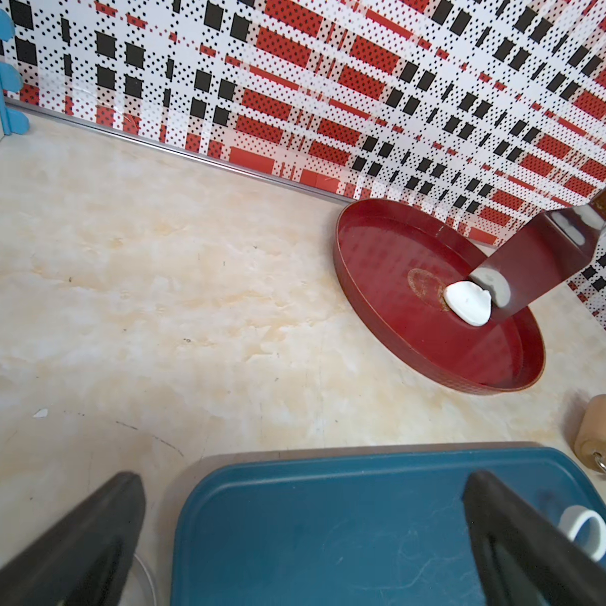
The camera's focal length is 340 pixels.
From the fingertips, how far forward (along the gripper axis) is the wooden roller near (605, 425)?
19.9 centimetres
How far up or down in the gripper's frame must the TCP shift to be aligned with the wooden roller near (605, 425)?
Down 18.4 centimetres
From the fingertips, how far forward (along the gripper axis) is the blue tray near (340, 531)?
6.9 centimetres
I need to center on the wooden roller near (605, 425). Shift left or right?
Right
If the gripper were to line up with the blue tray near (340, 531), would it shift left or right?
Right
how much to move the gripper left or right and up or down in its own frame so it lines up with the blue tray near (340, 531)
Right 2.6 centimetres / down 13.4 centimetres
